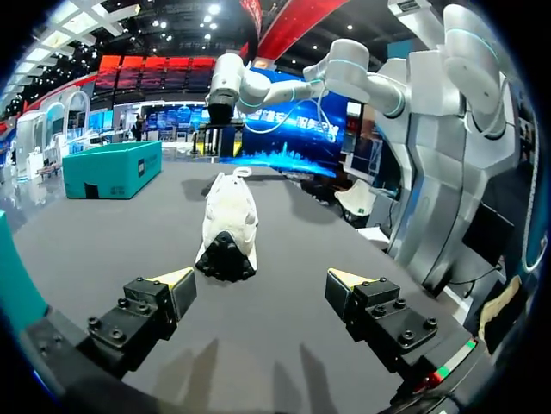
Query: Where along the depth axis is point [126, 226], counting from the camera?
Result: Roughly 0.296 meters
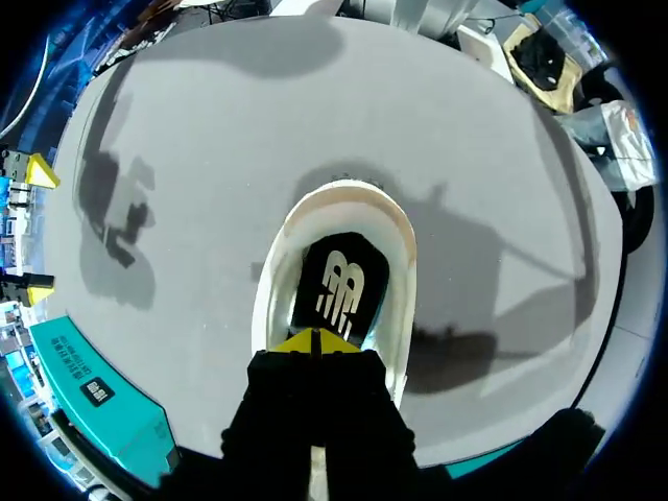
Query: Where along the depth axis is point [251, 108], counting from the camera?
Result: Roughly 0.181 meters
